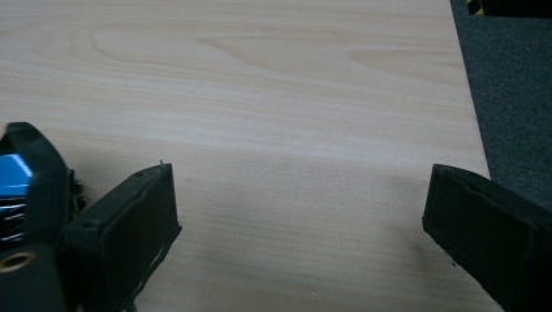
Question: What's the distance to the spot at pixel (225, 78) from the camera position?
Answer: roughly 14.9 cm

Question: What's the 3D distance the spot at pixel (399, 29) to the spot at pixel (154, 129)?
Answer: roughly 14.3 cm

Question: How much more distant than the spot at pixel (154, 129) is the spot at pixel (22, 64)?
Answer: roughly 2.9 cm

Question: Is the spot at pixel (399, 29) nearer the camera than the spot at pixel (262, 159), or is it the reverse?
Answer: the spot at pixel (262, 159)

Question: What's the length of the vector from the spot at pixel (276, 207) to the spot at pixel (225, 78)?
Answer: roughly 7.5 cm

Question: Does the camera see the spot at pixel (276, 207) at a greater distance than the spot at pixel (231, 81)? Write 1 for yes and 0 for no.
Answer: 0

